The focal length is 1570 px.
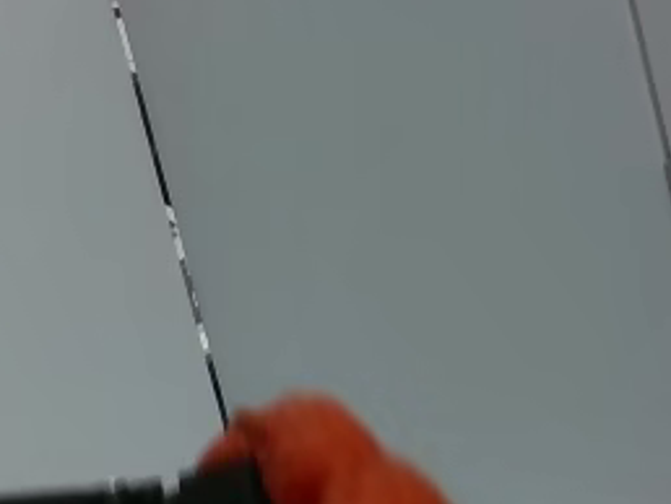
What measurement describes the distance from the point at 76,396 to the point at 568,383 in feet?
1.120

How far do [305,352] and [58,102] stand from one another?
0.744 feet

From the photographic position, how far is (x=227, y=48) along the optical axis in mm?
955

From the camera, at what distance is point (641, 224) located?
2.407ft

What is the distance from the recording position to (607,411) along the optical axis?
77.4cm

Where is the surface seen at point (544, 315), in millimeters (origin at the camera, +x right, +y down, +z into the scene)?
(105, 32, 794)

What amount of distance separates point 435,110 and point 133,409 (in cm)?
31.1

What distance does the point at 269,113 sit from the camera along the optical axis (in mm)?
937

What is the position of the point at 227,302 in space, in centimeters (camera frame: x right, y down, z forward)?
(-7.0, 3.3, 101.3)

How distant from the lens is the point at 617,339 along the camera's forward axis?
29.91 inches

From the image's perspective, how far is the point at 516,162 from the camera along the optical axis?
78.7 centimetres

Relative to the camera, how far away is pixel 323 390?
3.125ft

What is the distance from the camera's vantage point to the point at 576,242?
30.23 inches

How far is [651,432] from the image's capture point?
0.755 metres

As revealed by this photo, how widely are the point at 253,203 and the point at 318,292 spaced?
0.075 meters

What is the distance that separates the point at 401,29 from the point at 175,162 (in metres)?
0.244

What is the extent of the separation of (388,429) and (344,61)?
213mm

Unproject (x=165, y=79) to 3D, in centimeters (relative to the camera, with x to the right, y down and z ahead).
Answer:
(-11.0, -11.1, 101.6)
